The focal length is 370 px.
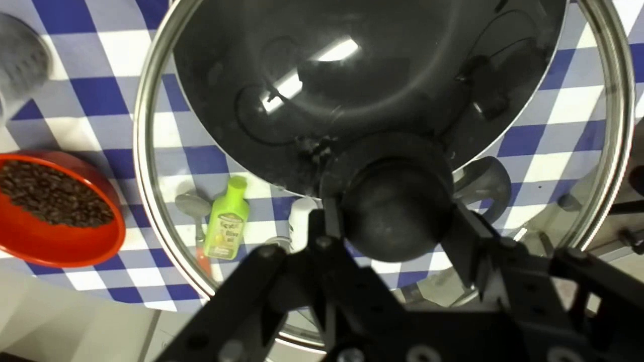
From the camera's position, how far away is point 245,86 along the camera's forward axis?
18.9 centimetres

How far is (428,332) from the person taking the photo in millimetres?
81

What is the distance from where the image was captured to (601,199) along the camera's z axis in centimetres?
19.0

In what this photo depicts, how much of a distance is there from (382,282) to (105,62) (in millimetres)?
334

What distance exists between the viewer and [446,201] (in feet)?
0.498

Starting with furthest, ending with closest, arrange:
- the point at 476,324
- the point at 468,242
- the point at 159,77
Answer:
the point at 159,77
the point at 468,242
the point at 476,324

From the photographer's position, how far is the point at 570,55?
350 millimetres

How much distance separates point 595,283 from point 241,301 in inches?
3.95

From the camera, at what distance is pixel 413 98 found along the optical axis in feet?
0.628

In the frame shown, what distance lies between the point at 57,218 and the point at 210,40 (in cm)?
34.0

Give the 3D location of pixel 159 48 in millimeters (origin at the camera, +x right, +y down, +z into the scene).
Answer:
(-76, -63, 172)

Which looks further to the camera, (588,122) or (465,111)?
(588,122)

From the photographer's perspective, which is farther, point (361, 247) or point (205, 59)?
point (205, 59)

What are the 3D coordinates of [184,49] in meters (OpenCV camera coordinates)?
(-0.067, -0.064, 0.178)

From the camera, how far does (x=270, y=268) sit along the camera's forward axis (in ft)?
0.359

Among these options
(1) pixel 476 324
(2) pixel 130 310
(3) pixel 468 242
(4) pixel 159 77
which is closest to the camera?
(1) pixel 476 324

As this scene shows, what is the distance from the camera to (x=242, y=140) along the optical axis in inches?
7.74

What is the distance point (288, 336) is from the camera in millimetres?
194

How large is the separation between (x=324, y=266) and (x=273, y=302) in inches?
0.74

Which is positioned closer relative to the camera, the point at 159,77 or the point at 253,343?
the point at 253,343

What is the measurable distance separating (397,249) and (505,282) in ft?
0.183

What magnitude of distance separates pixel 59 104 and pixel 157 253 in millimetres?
213

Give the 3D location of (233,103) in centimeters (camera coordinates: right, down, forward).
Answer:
(-4.6, -4.1, 19.1)
